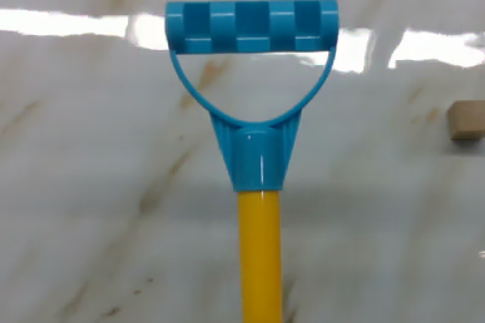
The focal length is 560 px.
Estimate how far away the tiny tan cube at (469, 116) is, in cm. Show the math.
Real size ≈ 2.3 cm
Edges: (469, 100), (469, 139)
Apparent size = 139 - 100 = 39 px
Depth = focal length * real size / apparent size = 560 * 2.3 / 39 = 33.0 cm
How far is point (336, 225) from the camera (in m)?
0.339
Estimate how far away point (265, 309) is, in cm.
15.5
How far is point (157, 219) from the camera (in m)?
0.340
